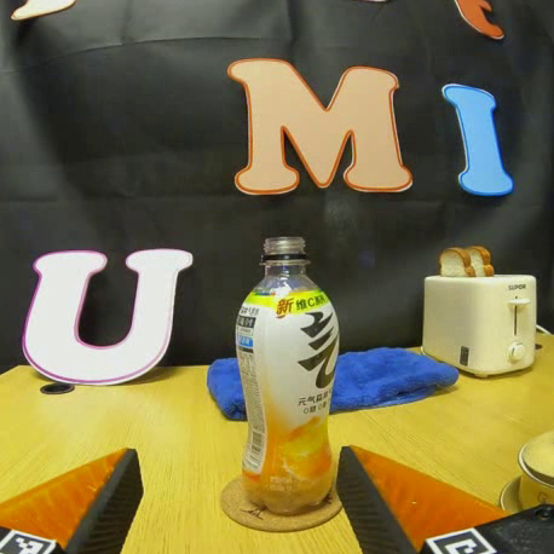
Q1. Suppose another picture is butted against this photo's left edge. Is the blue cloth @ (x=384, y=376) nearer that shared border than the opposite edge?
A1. no

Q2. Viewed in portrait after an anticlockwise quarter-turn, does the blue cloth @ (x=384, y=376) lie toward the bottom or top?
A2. top

